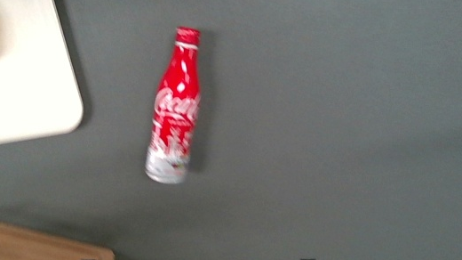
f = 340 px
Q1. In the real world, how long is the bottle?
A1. Around 7.4 inches.

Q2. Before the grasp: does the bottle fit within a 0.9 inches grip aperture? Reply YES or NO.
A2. NO.

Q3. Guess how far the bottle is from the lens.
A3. Around 15.7 inches.

